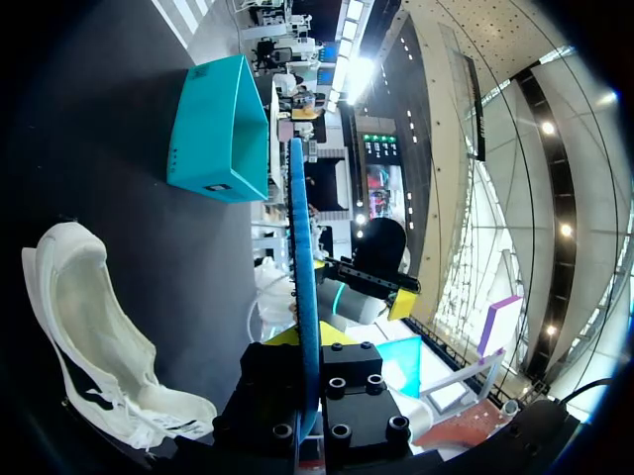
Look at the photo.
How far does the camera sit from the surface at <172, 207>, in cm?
About 34.3cm
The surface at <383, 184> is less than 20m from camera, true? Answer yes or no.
Yes
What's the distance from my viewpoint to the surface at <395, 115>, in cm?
About 608.4cm
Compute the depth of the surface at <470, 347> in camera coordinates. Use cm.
About 344.1cm
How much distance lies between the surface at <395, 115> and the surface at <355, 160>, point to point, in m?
About 2.438m
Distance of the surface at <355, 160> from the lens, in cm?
About 651.1cm
